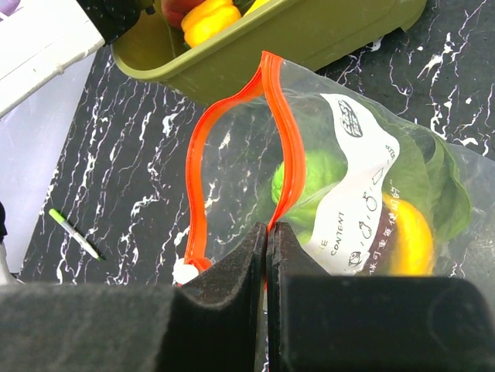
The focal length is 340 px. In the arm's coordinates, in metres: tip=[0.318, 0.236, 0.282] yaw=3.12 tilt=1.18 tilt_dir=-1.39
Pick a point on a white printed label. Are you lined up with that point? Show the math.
White printed label: at (349, 209)
Going straight down, the gripper lands at: (376, 258)
Gap right in the image ≈ 0.029 m, after correcting for the viewing angle (in raw pixels, the point is left of the landing spot)
Gap up in the image ≈ 0.011 m
Image right, in the arm's axes = (cos(yaw), sin(yaw)) = (cos(3.12), sin(3.12)) = (-1.000, 0.022)
Image up, in the arm's axes = (-sin(yaw), cos(yaw)) = (-0.022, -1.000)
Move = gap right × image right + gap up × image up = 0.029 × (-1.000, 0.022) + 0.011 × (-0.022, -1.000) = (-0.029, -0.010) m
Goal = tip + move = (0.318, 0.236) + (-0.029, -0.010) = (0.289, 0.226) m
Length of the move = √((-0.029)² + (-0.010)²) = 0.031 m
Lined up (within 0.02 m)? 0.031 ≥ 0.02, so no
